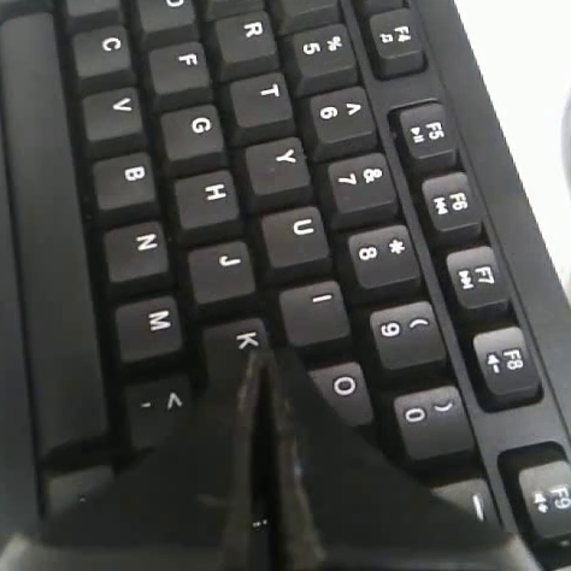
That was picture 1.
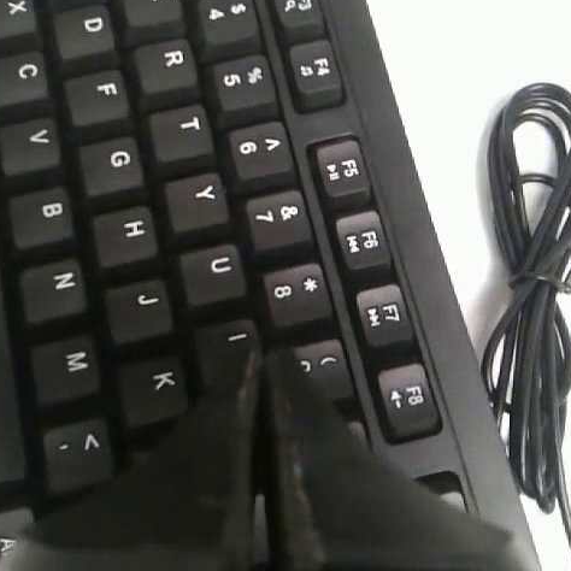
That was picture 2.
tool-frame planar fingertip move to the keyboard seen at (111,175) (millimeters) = 37 to the left, 42 up
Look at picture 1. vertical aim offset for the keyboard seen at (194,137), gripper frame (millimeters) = 50 up
